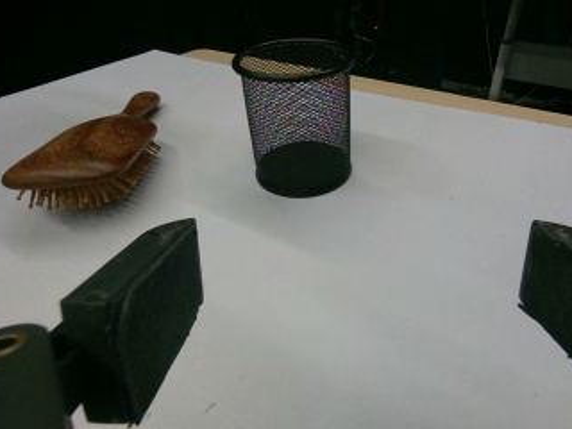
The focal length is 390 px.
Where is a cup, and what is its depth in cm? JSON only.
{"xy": [292, 102], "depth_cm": 26.1}
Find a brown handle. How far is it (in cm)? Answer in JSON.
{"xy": [143, 102], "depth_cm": 43.1}
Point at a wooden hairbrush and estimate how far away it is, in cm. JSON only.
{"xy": [83, 170], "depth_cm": 26.7}
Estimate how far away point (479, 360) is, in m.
0.195
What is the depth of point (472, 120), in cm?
40.3
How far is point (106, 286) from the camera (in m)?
0.064
